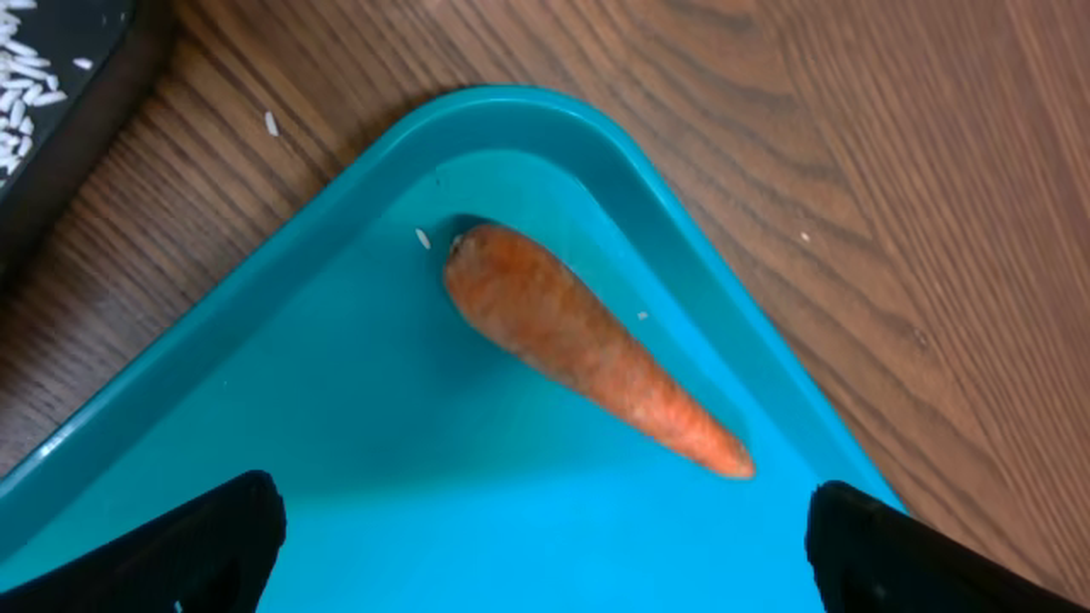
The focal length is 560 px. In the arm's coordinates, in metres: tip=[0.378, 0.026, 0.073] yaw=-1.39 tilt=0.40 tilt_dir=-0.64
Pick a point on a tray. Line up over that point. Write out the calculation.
Tray: at (482, 499)
Spot straight below the gripper: (467, 372)
Gap right in the image ≈ 0.004 m
Gap up in the image ≈ -0.044 m
Image right, in the arm's axes = (cos(yaw), sin(yaw)) = (cos(-1.39), sin(-1.39)) = (0.180, -0.984)
Image up, in the arm's axes = (-sin(yaw), cos(yaw)) = (0.984, 0.180)
Move = gap right × image right + gap up × image up = 0.004 × (0.180, -0.984) + (-0.044) × (0.984, 0.180) = (-0.043, -0.012) m
Target = tip + move = (0.378, 0.026) + (-0.043, -0.012) = (0.335, 0.014) m
Length of the move = √((-0.043)² + (-0.012)²) = 0.045 m
Lined up already (within 0.02 m)? 0.045 ≥ 0.02, so no
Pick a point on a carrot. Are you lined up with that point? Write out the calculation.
Carrot: at (523, 300)
Spot straight below the gripper: (467, 372)
Gap right in the image ≈ 0.010 m
Gap up in the image ≈ 0.027 m
Image right, in the arm's axes = (cos(yaw), sin(yaw)) = (cos(-1.39), sin(-1.39)) = (0.180, -0.984)
Image up, in the arm's axes = (-sin(yaw), cos(yaw)) = (0.984, 0.180)
Move = gap right × image right + gap up × image up = 0.010 × (0.180, -0.984) + 0.027 × (0.984, 0.180) = (0.028, -0.005) m
Target = tip + move = (0.378, 0.026) + (0.028, -0.005) = (0.406, 0.021) m
Length of the move = √(0.028² + (-0.005)²) = 0.028 m
Lined up (within 0.02 m)? 0.028 ≥ 0.02, so no
